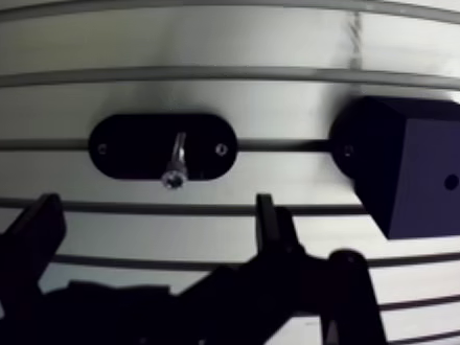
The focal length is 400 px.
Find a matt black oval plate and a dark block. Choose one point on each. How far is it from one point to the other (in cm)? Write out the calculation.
Matt black oval plate: pixel (132, 139), depth ~ 26.4 cm
Dark block: pixel (417, 147), depth ~ 20.5 cm
Difference across the image ~ 17.0 cm
Depth difference = 26.4 - 20.5 = 5.9 cm
Total distance = sqrt(difference across the image**2 + depth difference**2) = sqrt(17.0**2 + 5.9**2) = 18.0 cm
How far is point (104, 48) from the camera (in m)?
0.26
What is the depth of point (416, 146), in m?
0.20
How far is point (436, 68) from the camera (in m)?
0.26
